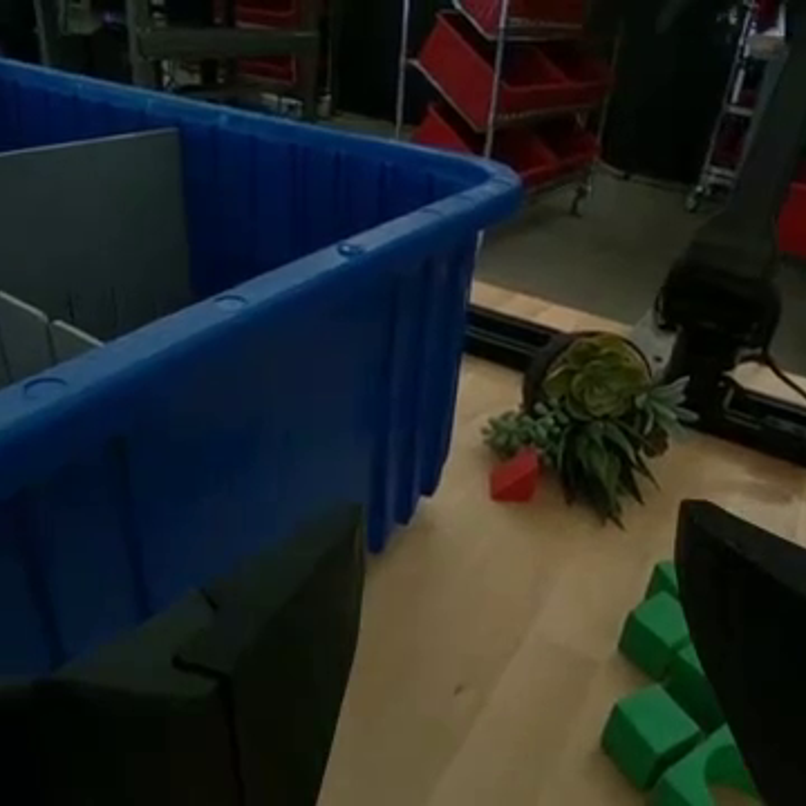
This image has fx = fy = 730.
**Question:** Give the sideways, vertical and forward/back distances from the fingertips to the green block located at (652, 735). Answer in inches. Reply in plain English.
**Answer:** Seen from the gripper's frame, the fingertips reach the green block located at (652, 735) by moving 3.0 inches right, 7.7 inches down and 6.4 inches forward.

**Question:** Would a 40 inches advance of the TCP along its approach vector fall short of the red block located at (518, 471)? Return a boolean.
**Answer:** False

**Question:** Find the distance between the plant located at (598, 424) and the camera. Answer in inches. Reply in plain English.
**Answer:** The distance from the camera to the plant located at (598, 424) is 20.4 inches.

**Question:** The plant located at (598, 424) on the left side of the tool? Return a boolean.
**Answer:** False

